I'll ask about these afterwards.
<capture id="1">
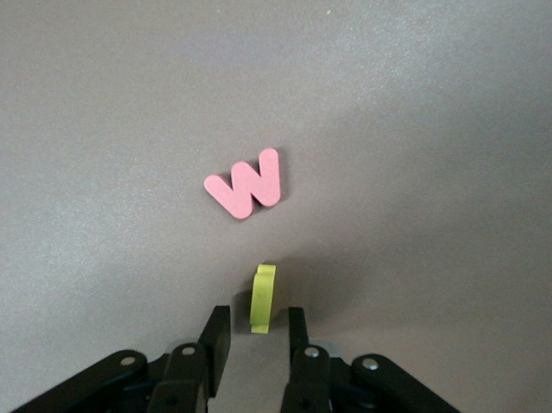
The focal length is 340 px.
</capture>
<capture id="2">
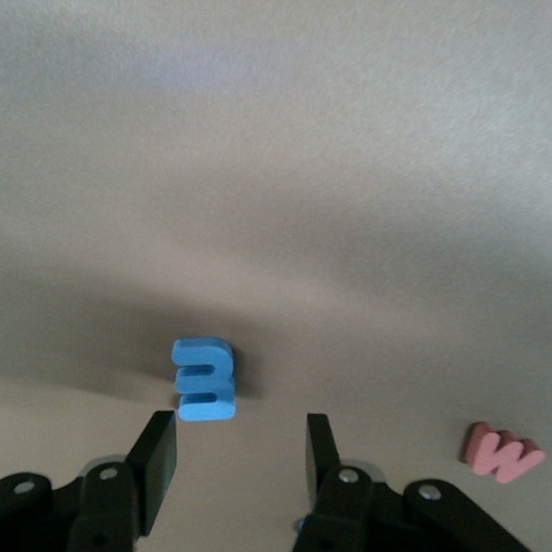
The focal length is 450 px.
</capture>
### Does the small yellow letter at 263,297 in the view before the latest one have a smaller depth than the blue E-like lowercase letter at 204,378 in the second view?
yes

